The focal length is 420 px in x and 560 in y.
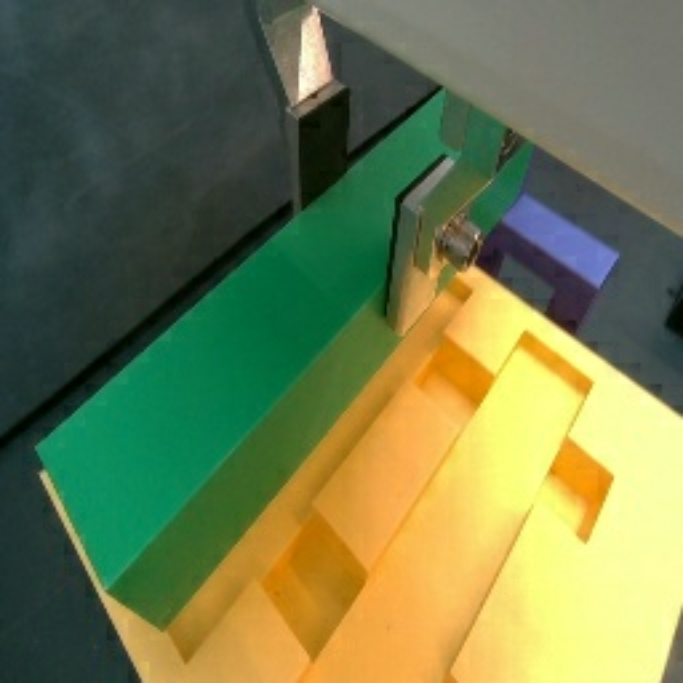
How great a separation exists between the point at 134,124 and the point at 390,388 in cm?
22.9

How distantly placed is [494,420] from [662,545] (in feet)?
0.252

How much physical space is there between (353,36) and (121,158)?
235 millimetres

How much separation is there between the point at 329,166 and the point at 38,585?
22.1 centimetres

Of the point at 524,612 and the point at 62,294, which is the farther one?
the point at 62,294

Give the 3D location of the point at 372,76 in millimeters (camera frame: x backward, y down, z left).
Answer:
(-410, -199, -38)

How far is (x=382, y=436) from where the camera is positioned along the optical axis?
0.657 feet

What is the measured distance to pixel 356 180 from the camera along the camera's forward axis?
0.485 feet

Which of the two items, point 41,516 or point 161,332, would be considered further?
point 161,332

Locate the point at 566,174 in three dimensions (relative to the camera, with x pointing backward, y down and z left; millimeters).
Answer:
(-396, -122, -223)

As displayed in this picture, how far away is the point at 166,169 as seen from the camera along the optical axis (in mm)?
306

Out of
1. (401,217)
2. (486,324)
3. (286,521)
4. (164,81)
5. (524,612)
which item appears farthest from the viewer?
(164,81)

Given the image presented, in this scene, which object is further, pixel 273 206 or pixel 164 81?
pixel 273 206

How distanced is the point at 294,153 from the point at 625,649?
18.1 centimetres

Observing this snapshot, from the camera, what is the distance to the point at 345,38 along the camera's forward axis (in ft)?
1.281

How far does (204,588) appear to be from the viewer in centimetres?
17.8

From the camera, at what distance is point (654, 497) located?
18.5cm

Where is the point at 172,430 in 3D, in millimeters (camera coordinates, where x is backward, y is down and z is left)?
(-103, 16, 40)

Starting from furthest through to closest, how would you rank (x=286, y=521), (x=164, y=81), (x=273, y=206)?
1. (x=273, y=206)
2. (x=164, y=81)
3. (x=286, y=521)

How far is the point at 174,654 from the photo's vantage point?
0.511ft

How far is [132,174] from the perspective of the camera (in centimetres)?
29.3

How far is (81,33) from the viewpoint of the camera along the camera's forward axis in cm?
27.5

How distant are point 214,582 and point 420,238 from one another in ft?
0.463
